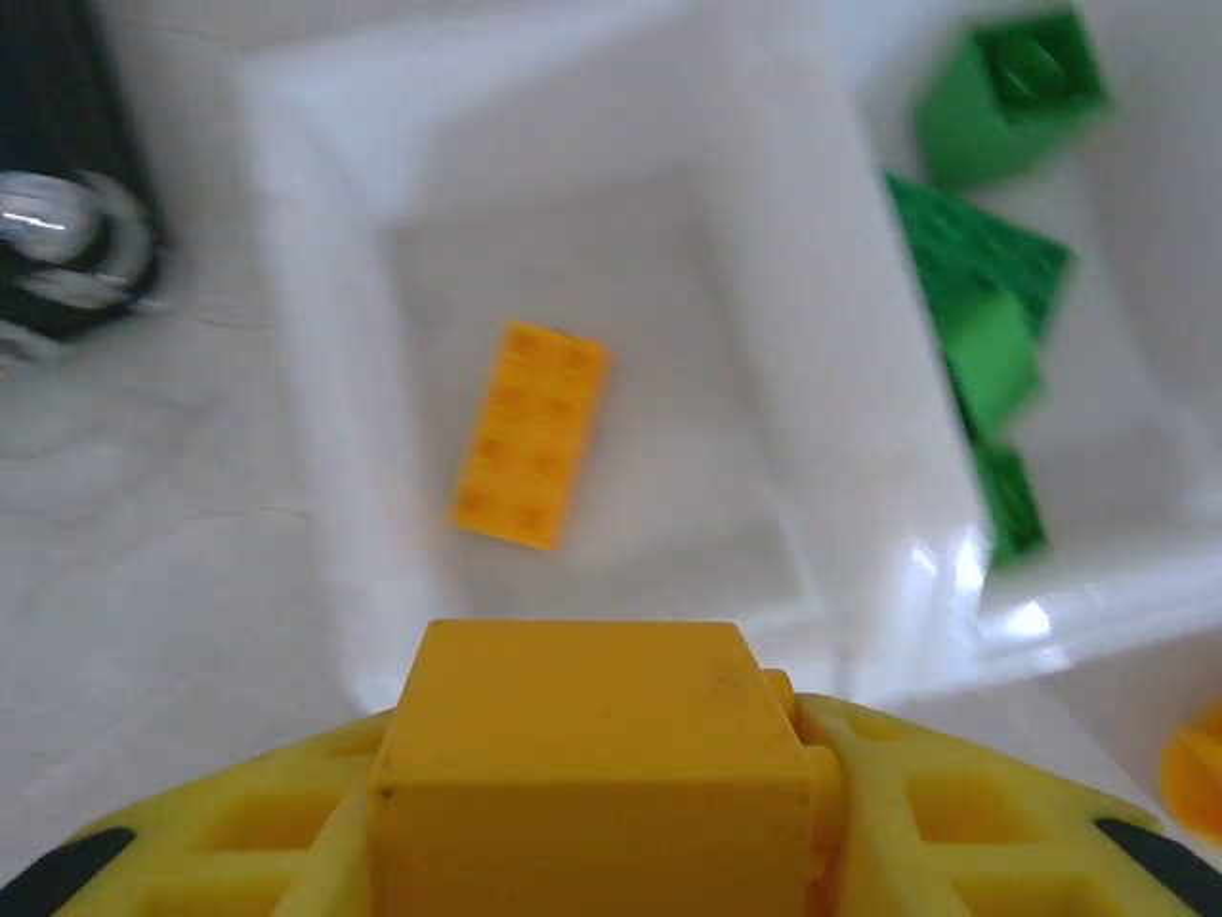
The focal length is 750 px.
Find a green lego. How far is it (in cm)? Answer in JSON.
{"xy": [1020, 90], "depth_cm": 20.0}
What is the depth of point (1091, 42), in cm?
19.8
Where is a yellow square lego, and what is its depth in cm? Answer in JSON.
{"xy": [569, 768], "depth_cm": 6.1}
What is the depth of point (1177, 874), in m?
0.055
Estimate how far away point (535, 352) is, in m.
0.225
